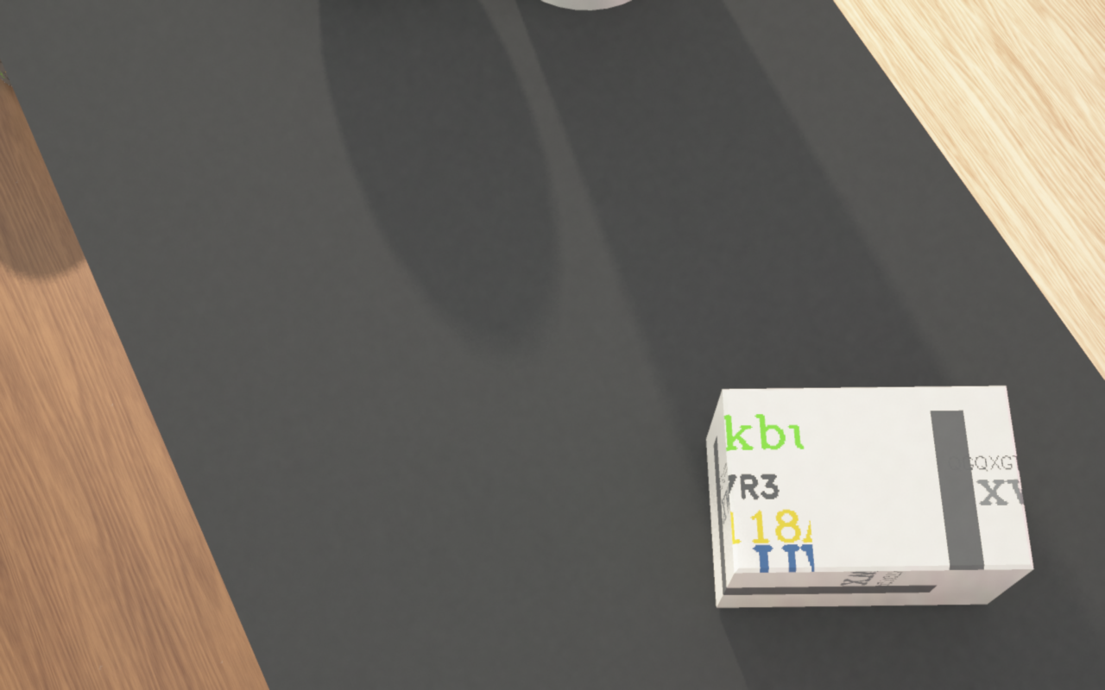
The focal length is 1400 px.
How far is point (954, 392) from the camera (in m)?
0.30
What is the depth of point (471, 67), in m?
0.37
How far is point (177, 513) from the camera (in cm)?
83.4
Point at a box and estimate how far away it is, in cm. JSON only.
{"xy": [865, 497], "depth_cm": 28.8}
